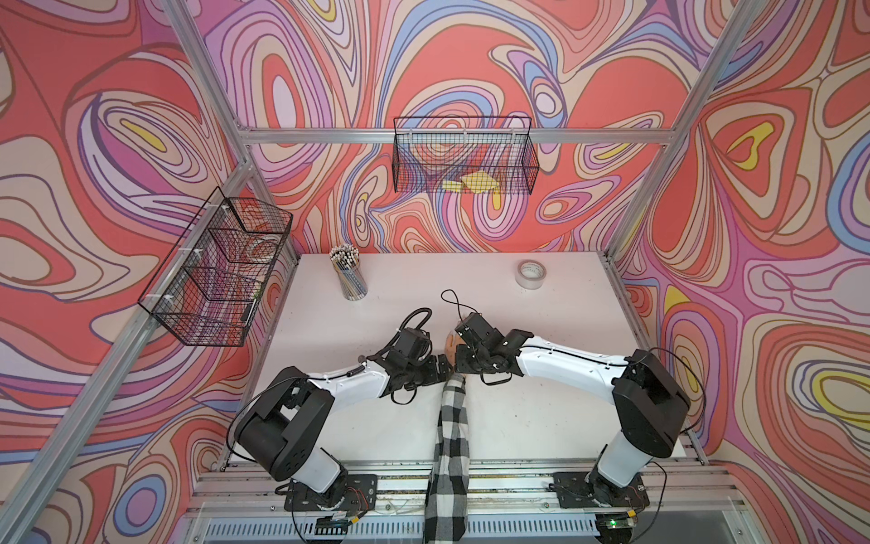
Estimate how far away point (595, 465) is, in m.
0.66
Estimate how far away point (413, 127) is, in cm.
91.7
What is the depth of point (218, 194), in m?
0.82
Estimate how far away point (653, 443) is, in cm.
46.0
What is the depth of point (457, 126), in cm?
92.5
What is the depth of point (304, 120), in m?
0.90
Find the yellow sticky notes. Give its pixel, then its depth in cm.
(480, 182), 93.1 cm
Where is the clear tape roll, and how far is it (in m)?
(530, 274), 1.162 m
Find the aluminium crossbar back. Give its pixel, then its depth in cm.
(246, 135), 89.5 cm
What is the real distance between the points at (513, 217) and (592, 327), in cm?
44.5
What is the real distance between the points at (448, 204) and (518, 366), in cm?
66.6
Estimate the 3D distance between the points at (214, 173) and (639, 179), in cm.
121.2
